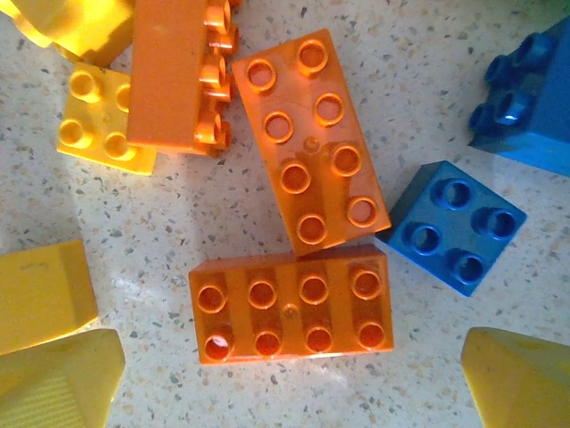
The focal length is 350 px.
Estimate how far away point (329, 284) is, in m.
0.108
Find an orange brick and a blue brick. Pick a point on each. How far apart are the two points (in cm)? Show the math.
Orange brick: pixel (291, 85), depth ≈ 10.4 cm
Blue brick: pixel (454, 225), depth ≈ 10.5 cm
Offset across the image ≈ 6.5 cm
Depth offset = 10.5 − 10.4 = 0.1 cm
Distance = √(offset across the image² + depth offset²) = √(6.5² + 0.1²) = 6.5 cm
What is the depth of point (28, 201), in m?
0.132
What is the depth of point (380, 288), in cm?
10.4
